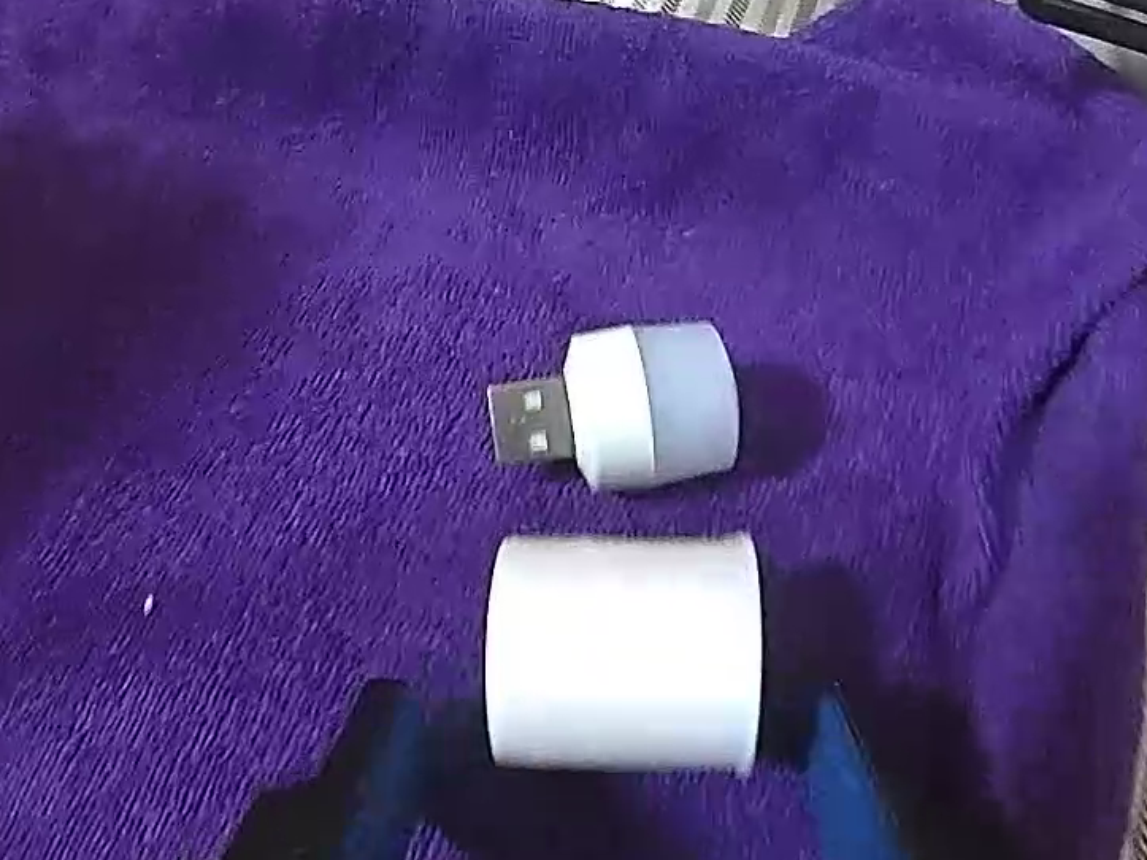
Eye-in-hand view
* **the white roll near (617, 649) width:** 0.032 meters
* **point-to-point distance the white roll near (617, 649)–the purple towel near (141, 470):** 0.094 meters
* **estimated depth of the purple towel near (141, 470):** 0.152 meters
